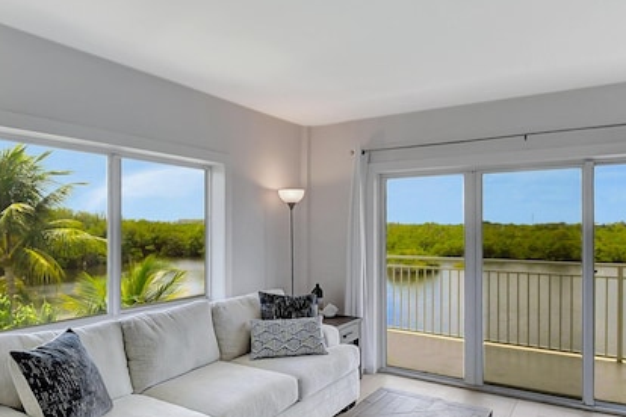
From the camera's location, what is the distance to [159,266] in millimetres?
3585

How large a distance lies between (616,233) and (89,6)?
3.86 metres

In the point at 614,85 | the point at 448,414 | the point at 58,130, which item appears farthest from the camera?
the point at 614,85

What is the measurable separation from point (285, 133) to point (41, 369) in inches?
125

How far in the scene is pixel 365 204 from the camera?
4.43 meters

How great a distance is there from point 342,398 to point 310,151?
2583mm

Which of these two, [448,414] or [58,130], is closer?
[448,414]

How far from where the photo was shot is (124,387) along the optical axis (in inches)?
102

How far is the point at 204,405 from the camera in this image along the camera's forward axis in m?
2.39

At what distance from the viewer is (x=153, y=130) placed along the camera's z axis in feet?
11.0

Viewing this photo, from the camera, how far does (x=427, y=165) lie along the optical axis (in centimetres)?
415

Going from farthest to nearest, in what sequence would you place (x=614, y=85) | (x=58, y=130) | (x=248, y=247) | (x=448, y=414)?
(x=248, y=247) > (x=614, y=85) > (x=58, y=130) > (x=448, y=414)

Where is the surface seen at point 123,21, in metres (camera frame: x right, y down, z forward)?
(-1.02, -1.00, 2.52)

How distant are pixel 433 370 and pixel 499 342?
70 centimetres

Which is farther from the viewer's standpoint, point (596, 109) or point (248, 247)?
point (248, 247)

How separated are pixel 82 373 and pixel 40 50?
1.86 m

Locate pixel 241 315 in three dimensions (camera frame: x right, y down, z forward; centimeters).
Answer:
(-55, 82, 345)

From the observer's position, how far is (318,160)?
486cm

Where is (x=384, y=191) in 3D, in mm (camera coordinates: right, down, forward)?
(724, -166, 4528)

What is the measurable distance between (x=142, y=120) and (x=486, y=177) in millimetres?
2852

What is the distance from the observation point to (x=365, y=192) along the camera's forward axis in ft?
14.6

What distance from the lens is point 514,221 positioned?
3.86 metres

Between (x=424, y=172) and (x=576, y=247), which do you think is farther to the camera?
(x=424, y=172)
